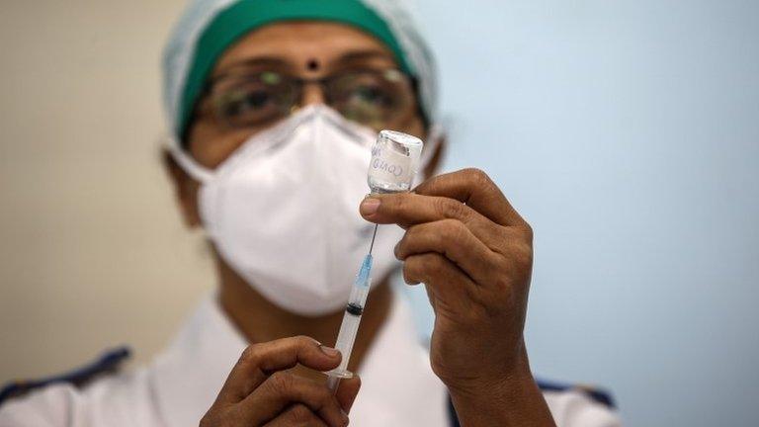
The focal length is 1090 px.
I want the one farther from the camera, the glasses lens at [253, 99] or the syringe barrel at [351, 324].
a) the syringe barrel
b) the glasses lens
Answer: b
Report the point-to-point distance between the point at [446, 226] and the white face mask at [295, 210].
a) 0.11 m
b) 0.18 m
Answer: b
How long would a straight line from the eyeglasses at [288, 97] to the vaccine vial at [393, 162] be?
a) 0.37 m
b) 0.23 m
Answer: b
Let me check the distance from the glasses lens at [253, 99] to the syringe barrel at [351, 324].
a) 0.24 m
b) 0.13 m
c) 0.07 m
Answer: a
depth of the white face mask at [295, 210]
a) 0.35 m
b) 0.65 m
Answer: b
Judging from the image, how far is the point at [400, 37] from the point at [447, 241]?
a) 0.29 m
b) 0.20 m
Answer: a
please estimate depth for the vaccine vial at [393, 162]
a) 0.50 m
b) 0.71 m
Answer: a
